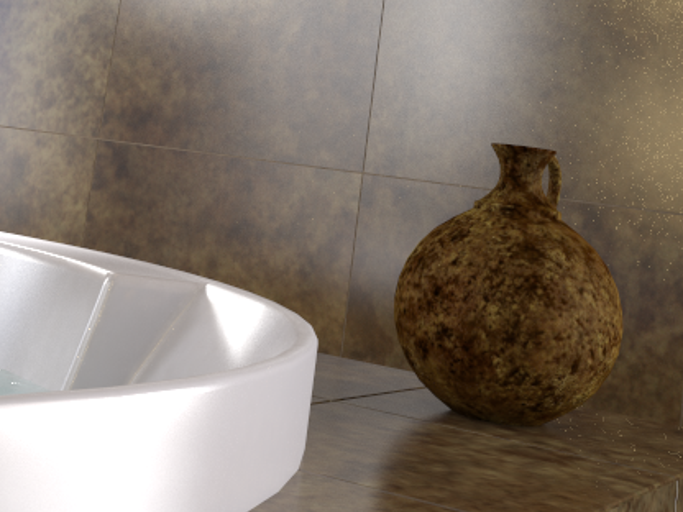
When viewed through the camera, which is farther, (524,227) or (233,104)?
(233,104)

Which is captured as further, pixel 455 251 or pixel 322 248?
pixel 322 248

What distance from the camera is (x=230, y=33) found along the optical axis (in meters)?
2.70

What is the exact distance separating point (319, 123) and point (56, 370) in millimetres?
1122

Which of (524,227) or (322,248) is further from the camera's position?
(322,248)

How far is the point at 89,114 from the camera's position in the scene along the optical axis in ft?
9.33

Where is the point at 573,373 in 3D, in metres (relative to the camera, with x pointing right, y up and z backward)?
(0.22, -0.10, -1.42)

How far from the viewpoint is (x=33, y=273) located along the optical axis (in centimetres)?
171

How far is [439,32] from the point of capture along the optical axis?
2503 mm

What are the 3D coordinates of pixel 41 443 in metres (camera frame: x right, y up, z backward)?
(-0.14, -0.09, -0.72)

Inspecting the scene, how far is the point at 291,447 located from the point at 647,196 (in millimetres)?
1409

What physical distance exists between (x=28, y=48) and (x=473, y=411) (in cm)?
175

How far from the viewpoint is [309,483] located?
3.47 feet

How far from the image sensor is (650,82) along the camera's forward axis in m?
2.33

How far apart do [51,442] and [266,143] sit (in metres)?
1.95

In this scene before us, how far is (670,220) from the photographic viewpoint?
2321mm

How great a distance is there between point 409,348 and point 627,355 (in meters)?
0.96

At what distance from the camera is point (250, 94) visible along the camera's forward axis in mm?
2675

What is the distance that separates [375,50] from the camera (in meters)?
2.56

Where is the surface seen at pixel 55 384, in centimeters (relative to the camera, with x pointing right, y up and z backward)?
(-30, -13, -157)

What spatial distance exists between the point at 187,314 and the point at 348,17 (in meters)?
1.15
